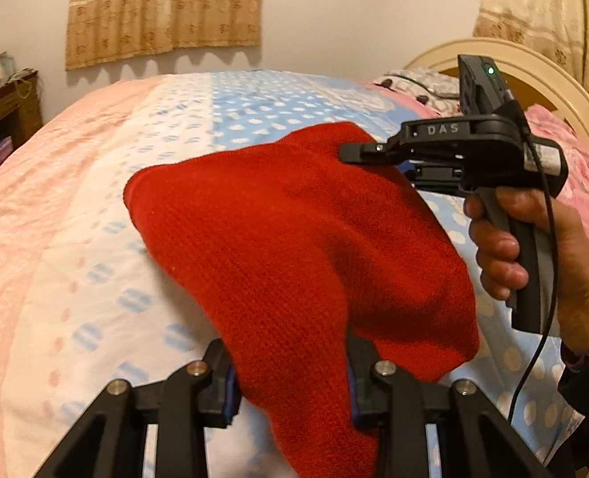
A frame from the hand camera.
ok so pixel (282, 39) and the red knitted garment @ (291, 247), which one is further away from the camera in this shot
=> Pixel (282, 39)
What's the as-the-crow-flies distance from the red knitted garment @ (291, 247) to pixel (285, 416)?
=> Roughly 62 mm
Find the distance between pixel (107, 99) and pixel (445, 135).
=> Roughly 954 mm
How much farther than pixel (421, 288) is pixel (107, 99) from the camera?
=> Roughly 504 mm
camera to pixel (285, 416) distance pls
=> Roughly 78 mm
pixel (445, 135) vs pixel (109, 397), which is further away
=> Pixel (445, 135)
i need the depth for pixel (406, 127)
=> Roughly 143 mm
Distance of pixel (421, 288) relative to pixel (406, 127)?
=> Roughly 95 mm
